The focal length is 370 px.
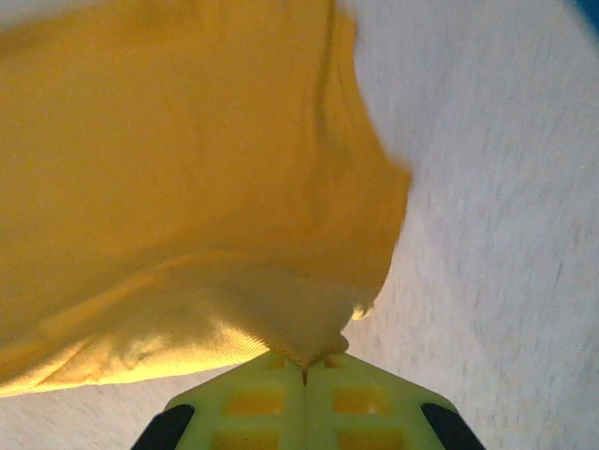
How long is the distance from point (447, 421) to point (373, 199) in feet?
0.92

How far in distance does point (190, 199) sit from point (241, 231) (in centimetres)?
6.0

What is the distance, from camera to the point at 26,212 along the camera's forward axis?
0.36m

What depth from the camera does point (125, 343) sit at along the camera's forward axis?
12.37 inches

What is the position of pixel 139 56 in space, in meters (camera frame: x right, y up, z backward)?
(-0.168, 0.180, -0.380)

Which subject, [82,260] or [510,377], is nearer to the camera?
[510,377]

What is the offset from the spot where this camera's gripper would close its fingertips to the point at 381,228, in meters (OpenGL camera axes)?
(0.070, 0.035, -0.233)

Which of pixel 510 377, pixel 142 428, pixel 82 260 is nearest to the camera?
pixel 510 377

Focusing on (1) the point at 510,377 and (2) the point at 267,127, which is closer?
(1) the point at 510,377

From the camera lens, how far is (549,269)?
0.30 meters

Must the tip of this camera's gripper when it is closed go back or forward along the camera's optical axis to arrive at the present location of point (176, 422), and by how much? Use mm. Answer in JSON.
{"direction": "back", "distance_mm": 34}

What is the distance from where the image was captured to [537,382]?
28.0 cm

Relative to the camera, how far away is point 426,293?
30.7 centimetres

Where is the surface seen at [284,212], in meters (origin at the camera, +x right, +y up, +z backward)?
(-0.016, 0.015, -0.345)

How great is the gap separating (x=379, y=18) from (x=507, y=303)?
30.1 cm

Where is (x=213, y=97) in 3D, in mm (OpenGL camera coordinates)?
(-89, 135, -373)

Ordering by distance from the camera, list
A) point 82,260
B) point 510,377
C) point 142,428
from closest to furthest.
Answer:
point 510,377, point 142,428, point 82,260

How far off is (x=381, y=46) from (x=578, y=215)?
0.24 meters

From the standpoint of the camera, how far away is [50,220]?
35.8cm

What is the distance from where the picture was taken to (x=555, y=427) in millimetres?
272

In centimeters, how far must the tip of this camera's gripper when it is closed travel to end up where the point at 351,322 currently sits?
22.5

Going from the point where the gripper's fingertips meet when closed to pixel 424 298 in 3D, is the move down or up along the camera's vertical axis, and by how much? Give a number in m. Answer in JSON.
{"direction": "down", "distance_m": 0.024}

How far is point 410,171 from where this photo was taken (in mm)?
333

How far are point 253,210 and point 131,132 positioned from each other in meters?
0.15

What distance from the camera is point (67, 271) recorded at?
0.35 metres

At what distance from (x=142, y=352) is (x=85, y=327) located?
0.06 m

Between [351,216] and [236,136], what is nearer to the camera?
[351,216]
